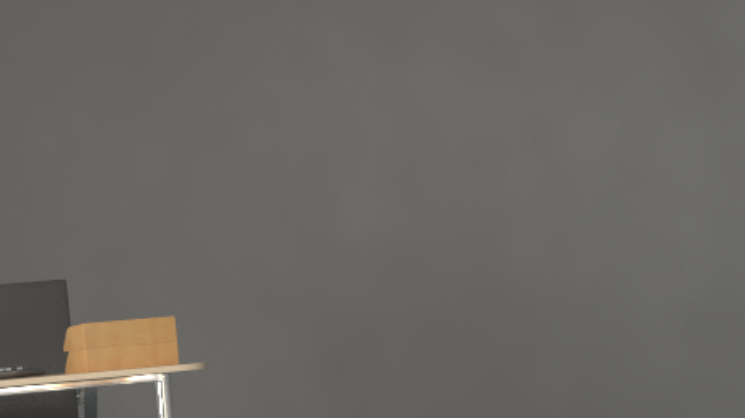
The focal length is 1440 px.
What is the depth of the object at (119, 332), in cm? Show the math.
Opposite edges: (65, 338), (176, 330)
Actual size ~ 27.8 cm
Size in the image = sqrt((176 - 65)**2 + (338 - 330)**2) = 111 px
Distance from the camera = focal length * actual size / size in the image = 1440 * 27.8 / 111 = 360.6 cm
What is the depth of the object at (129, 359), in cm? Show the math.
Opposite edges: (66, 362), (178, 353)
Actual size ~ 27.9 cm
Size in the image = sqrt((178 - 66)**2 + (362 - 353)**2) = 112 px
Distance from the camera = focal length * actual size / size in the image = 1440 * 27.9 / 112 = 358.7 cm
